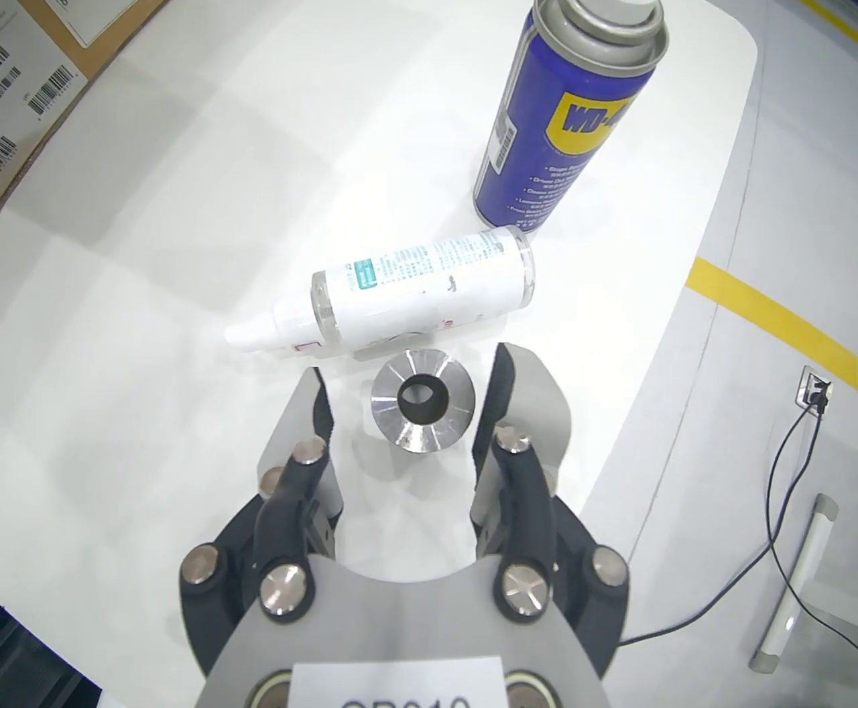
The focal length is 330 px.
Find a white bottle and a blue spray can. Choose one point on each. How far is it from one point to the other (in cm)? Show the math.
White bottle: at (415, 289), depth ~ 12.9 cm
Blue spray can: at (570, 120), depth ~ 10.0 cm
Offset across the image ~ 7.3 cm
Depth offset = 12.9 - 10.0 = 2.9 cm
Total distance = sqrt(offset across the image**2 + depth offset**2) = sqrt(7.3**2 + 2.9**2) = 7.9 cm
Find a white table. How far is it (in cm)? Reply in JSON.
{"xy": [167, 234], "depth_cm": 17.2}
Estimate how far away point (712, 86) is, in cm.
19.5
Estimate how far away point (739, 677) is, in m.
0.670
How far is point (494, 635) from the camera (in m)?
0.052
